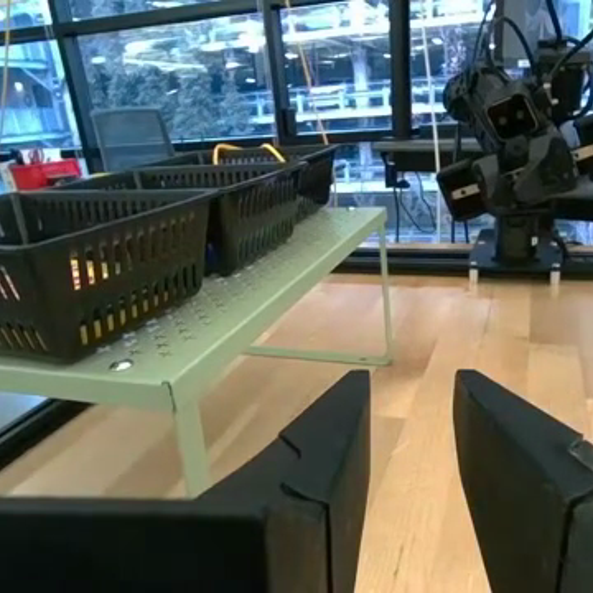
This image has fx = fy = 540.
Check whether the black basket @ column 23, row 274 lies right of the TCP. nope
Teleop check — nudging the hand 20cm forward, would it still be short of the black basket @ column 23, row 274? nope
